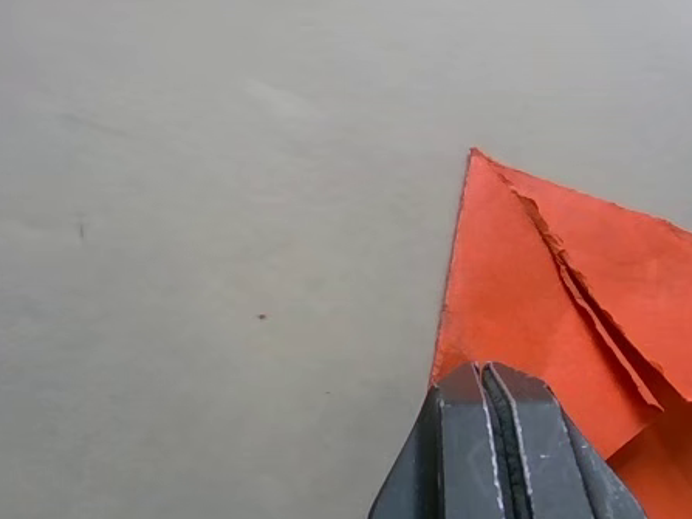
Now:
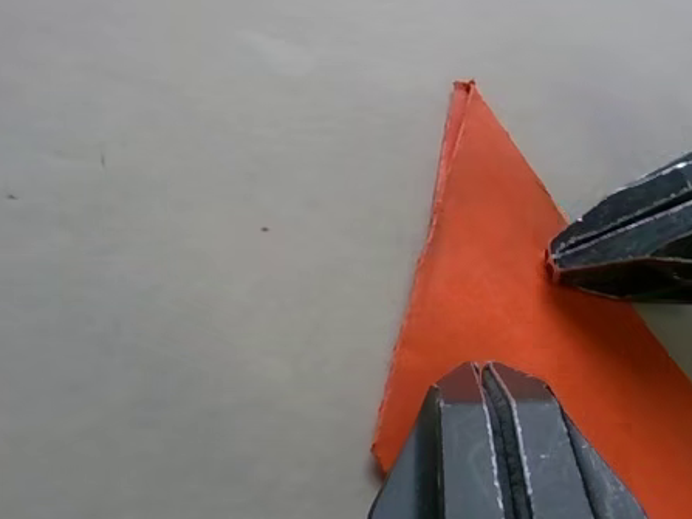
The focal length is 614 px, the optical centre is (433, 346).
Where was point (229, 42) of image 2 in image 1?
[229, 90]
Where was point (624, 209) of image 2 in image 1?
moved
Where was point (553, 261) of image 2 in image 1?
moved
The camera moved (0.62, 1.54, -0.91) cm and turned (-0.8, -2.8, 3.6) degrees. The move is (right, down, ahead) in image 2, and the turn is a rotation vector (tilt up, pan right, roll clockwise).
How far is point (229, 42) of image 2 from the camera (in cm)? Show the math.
Match in image 1: (229, 90)
Lens distortion: small
Corrected for the turn = (229, 90) rotated by (0.8, 2.8, -3.6) degrees = (245, 96)
Shift in y = 96 − 42 = 54 px
Pixels from centre = 96 − 346 = -250 px
Depth = (focal length × move down − pixels from centre × move ahead) / shift = (614 × 1.54 − (-250) × (-0.91)) / 54 = (945.56 − 227.5) / 54 = 718.06 / 54 = 13.3 cm
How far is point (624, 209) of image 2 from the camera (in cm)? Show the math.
Match in image 1: it moved, so can't triangulate
Depth ≈ 12.5 cm
